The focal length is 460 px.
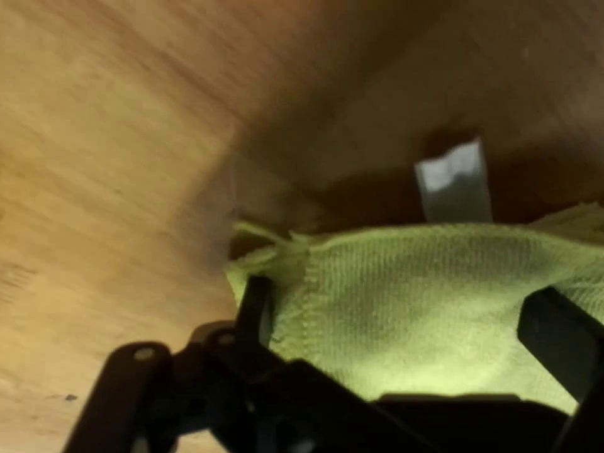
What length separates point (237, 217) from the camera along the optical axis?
0.142 meters

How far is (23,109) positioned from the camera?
0.117 m

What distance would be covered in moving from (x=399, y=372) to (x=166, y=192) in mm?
98

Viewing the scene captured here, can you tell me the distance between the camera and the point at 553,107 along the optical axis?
11.9 cm

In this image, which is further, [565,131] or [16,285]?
[16,285]

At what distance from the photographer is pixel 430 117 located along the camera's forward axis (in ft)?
0.395

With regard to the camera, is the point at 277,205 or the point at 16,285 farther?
the point at 16,285

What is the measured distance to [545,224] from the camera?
140mm

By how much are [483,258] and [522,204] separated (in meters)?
0.022

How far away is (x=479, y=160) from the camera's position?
128 mm

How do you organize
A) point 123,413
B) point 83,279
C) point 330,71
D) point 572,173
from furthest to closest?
point 83,279
point 572,173
point 330,71
point 123,413

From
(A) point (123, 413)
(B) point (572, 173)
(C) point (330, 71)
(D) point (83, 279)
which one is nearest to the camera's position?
(A) point (123, 413)

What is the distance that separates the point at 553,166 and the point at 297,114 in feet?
0.246

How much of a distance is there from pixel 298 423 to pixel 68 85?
9.4 cm

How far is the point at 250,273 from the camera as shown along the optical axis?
0.150 metres

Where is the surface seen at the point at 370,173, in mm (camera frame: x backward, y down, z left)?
(-132, -15, -20)

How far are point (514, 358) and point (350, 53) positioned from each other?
0.390 ft

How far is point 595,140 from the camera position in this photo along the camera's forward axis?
12.6 centimetres

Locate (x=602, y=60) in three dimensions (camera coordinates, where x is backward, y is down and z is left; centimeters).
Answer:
(-11.1, -4.0, -7.3)

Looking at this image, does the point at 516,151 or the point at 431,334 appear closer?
the point at 516,151

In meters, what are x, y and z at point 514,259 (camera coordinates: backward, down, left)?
(-0.133, 0.010, -0.062)

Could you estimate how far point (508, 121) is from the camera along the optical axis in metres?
0.122

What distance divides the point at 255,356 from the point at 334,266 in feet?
0.146
